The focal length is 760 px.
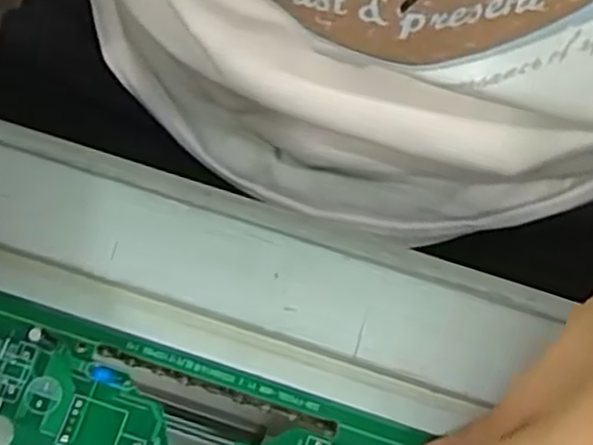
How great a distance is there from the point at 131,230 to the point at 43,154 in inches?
1.42

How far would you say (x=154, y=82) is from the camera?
1.227ft

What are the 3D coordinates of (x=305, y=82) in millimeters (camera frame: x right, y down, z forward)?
(3, -52, 288)

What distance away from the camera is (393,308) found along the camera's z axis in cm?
20.9

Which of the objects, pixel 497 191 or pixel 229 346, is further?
pixel 497 191

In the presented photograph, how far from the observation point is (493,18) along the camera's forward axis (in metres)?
0.224

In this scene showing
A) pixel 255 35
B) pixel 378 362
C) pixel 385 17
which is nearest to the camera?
pixel 378 362

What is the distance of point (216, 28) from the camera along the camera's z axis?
10.97 inches

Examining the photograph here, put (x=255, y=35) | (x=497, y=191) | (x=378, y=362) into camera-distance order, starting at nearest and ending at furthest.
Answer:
(x=378, y=362)
(x=255, y=35)
(x=497, y=191)

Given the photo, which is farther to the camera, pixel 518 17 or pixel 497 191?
pixel 497 191

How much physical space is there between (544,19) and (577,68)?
0.021 meters

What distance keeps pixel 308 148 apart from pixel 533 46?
4.71 inches

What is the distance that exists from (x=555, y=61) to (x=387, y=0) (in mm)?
58

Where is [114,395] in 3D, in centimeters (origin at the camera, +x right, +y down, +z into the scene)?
(-5.1, 4.8, 20.7)

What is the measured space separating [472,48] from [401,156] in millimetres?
77

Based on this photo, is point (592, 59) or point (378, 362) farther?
point (592, 59)

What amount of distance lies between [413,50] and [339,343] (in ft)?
0.298

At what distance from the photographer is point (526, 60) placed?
0.774ft

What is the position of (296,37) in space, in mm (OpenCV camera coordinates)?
(0, -66, 276)

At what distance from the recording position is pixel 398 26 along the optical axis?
0.737ft

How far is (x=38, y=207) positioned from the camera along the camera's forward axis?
0.213m

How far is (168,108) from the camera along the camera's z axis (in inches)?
14.60

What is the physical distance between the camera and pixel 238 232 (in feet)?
0.699
